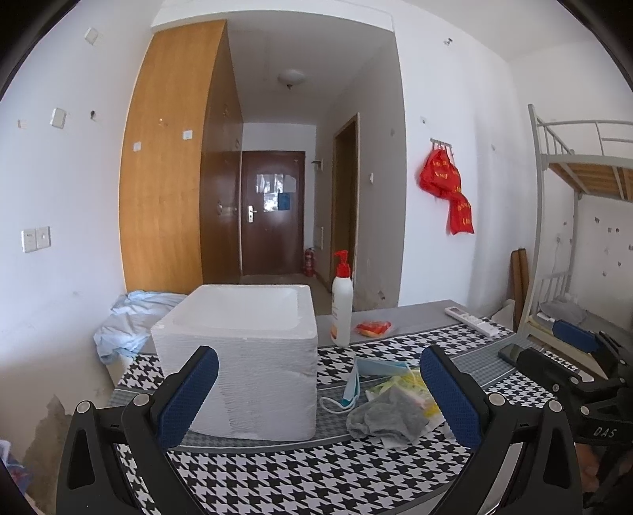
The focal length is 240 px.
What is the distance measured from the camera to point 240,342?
0.213m

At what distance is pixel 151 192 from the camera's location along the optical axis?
3.985 ft

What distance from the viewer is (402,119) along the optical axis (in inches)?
55.28

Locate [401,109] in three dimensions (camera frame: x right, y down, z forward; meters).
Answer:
(0.581, -1.041, 1.405)

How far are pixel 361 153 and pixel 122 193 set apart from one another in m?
1.979

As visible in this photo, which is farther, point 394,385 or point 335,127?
point 335,127

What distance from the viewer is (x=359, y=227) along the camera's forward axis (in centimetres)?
224.3

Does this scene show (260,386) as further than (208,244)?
No

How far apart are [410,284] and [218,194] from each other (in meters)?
1.682

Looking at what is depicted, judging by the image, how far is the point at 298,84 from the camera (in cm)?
233.5

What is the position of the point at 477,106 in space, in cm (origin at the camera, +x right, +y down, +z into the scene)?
(138.7, -135.4, 147.0)

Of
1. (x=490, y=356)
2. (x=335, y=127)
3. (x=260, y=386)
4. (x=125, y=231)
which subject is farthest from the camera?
(x=335, y=127)

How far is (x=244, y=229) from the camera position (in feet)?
12.501

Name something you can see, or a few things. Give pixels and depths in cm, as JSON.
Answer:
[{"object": "grey sock", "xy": [386, 414], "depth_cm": 26.0}, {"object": "white pump bottle", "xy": [342, 301], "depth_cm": 47.7}, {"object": "blue face mask", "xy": [376, 369], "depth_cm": 37.0}, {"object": "phone", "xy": [515, 351], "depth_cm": 38.4}, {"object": "white foam box", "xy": [241, 357], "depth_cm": 21.5}]

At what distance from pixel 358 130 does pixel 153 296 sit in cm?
221.3

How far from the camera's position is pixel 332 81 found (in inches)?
88.88

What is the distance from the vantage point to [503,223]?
1.714m

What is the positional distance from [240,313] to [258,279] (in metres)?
3.426
